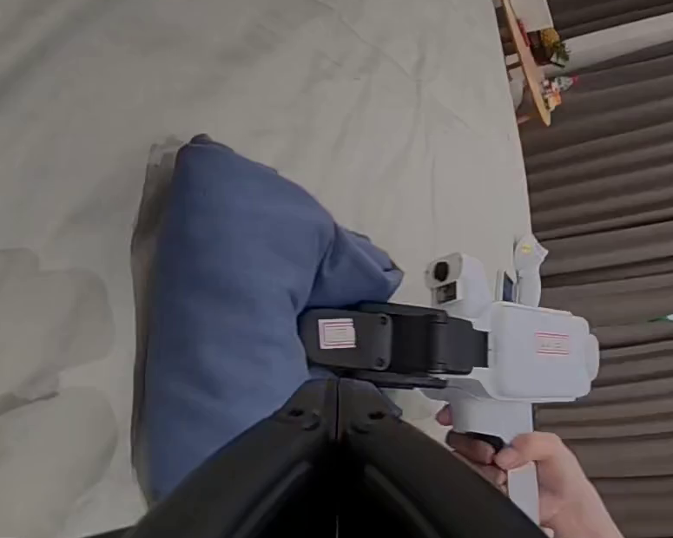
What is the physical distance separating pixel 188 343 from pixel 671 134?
3242 millimetres

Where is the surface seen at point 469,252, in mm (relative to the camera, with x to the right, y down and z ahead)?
(156, -16, 570)

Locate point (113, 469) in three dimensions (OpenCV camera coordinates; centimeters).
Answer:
(-9.0, 8.5, 18.2)

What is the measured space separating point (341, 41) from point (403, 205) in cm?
15.3

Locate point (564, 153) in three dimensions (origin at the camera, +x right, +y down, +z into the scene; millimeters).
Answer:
(1479, -704, 2896)

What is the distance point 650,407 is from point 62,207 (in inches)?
120.81

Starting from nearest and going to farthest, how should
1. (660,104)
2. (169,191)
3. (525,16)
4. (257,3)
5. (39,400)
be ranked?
(39,400), (169,191), (257,3), (525,16), (660,104)

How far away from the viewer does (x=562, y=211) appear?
2871 millimetres

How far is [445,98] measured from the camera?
56.8 cm

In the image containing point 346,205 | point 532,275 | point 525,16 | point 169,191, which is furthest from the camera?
point 525,16

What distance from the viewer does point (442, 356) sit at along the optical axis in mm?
286

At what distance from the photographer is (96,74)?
0.182 meters

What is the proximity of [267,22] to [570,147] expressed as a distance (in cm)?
307.9

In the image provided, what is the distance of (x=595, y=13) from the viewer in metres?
2.807

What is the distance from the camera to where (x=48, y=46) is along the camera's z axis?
0.530 feet

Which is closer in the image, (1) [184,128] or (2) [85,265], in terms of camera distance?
(2) [85,265]

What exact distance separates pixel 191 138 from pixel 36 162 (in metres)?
0.083

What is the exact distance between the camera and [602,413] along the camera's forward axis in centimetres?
259.3

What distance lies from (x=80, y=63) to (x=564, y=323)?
0.322 metres

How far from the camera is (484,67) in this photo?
2.495 ft

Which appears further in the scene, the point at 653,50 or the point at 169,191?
the point at 653,50

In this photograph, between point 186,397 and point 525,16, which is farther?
point 525,16

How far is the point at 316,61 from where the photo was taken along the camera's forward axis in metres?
0.330
